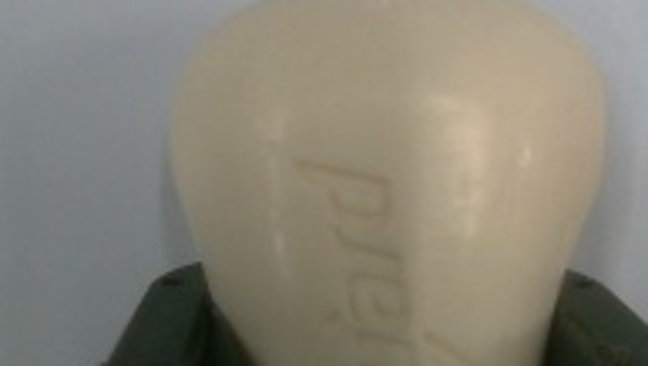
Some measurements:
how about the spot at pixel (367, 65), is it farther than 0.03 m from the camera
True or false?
True
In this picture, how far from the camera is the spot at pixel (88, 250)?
0.110 m
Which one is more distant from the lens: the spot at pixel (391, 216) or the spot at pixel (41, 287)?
The spot at pixel (41, 287)
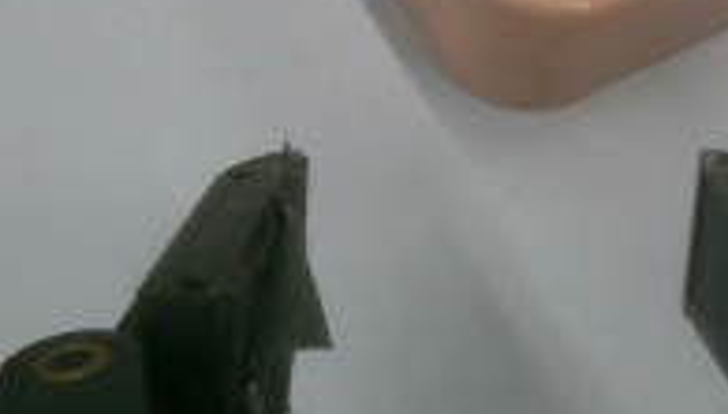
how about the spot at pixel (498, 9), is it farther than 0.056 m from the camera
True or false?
True
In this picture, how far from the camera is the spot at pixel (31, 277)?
0.153 m
